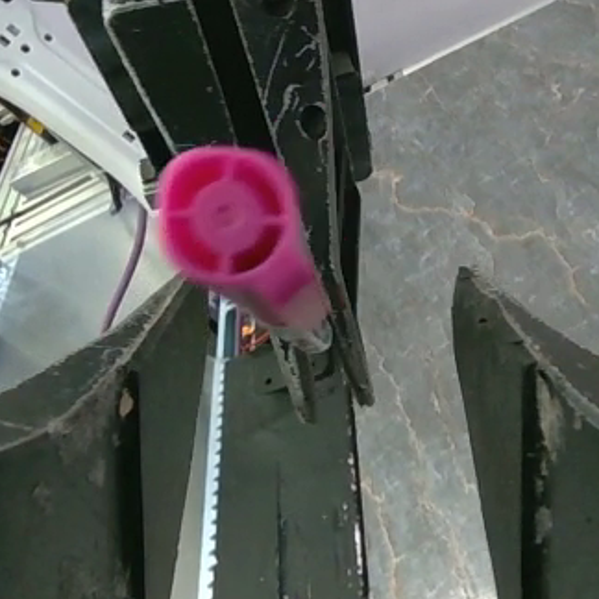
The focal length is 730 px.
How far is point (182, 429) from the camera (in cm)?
12.2
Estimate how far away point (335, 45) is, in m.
0.206
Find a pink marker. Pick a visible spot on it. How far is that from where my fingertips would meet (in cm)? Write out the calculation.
Where the fingertips would meet: pixel (329, 285), depth ≈ 14.9 cm
Pink marker: pixel (230, 219), depth ≈ 6.1 cm
Forward = object depth − fingertip depth = 6.1 − 14.9 = -8.8 cm
Right of the fingertips ≈ -0.7 cm
Down from the fingertips ≈ -1.6 cm
Total distance = √(forward² + right² + down²) = √((-8.8)² + (-0.7)² + (-1.6)²) = 9.0 cm
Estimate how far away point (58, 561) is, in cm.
6.9
